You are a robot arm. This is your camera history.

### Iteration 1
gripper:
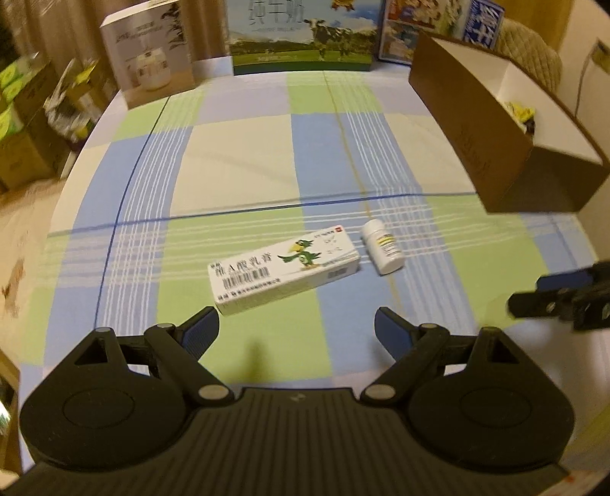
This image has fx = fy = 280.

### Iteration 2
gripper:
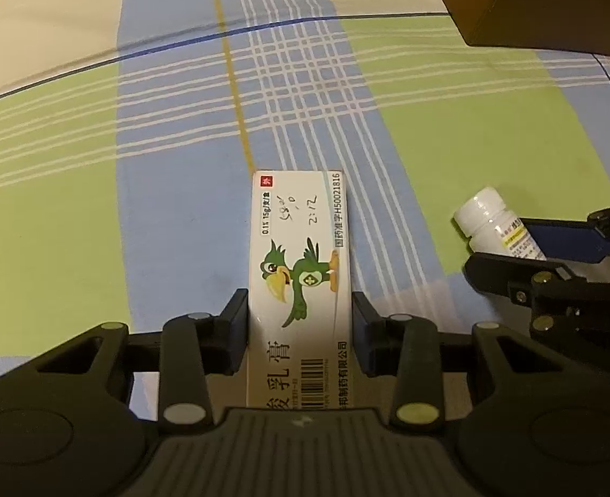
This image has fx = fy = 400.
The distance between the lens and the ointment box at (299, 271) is 0.150 metres.
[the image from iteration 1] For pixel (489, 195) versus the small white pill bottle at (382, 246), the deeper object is pixel (489, 195).
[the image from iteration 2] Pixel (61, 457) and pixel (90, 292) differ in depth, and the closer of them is pixel (61, 457).
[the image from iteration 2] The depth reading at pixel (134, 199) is 0.185 metres.
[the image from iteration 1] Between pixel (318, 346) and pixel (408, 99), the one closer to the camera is pixel (318, 346).
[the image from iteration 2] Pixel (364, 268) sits 0.182 metres from the camera.
